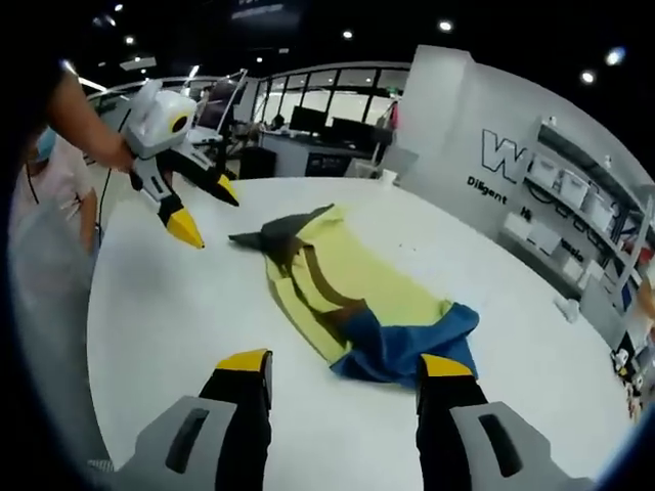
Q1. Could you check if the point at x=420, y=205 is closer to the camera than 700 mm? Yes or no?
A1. No.

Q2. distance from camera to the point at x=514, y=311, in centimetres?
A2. About 36.7 cm.

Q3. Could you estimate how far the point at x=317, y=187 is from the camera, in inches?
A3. About 27.2 in.

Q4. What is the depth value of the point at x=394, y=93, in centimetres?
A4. About 276.2 cm.

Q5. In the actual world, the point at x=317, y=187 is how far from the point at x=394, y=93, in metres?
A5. About 3.360 m.

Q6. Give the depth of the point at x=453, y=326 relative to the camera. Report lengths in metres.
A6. About 0.250 m.

